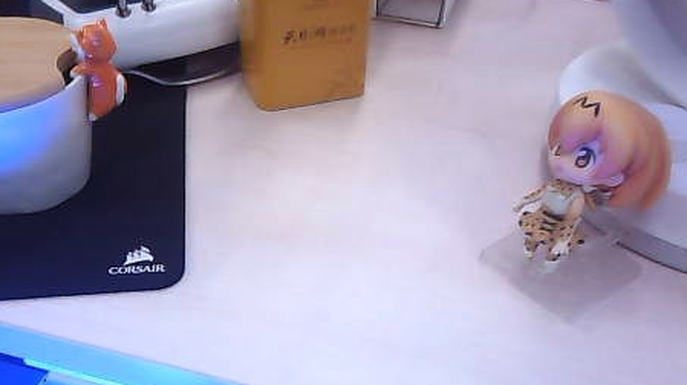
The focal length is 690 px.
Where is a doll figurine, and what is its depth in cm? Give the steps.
Pixel: (609, 158)
Opposite edges: (566, 253), (631, 102)
Apparent span = √((631 - 566)² + (253 - 102)²) = 164 px
Physical span ≈ 7.8 cm
Depth = focal length · physical span / apparent span = 690 · 7.8 / 164 = 32.8 cm
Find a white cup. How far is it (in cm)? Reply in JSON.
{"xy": [22, 159], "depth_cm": 37.4}
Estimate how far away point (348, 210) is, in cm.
41.6
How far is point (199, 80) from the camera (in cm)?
52.4
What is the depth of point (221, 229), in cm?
40.2
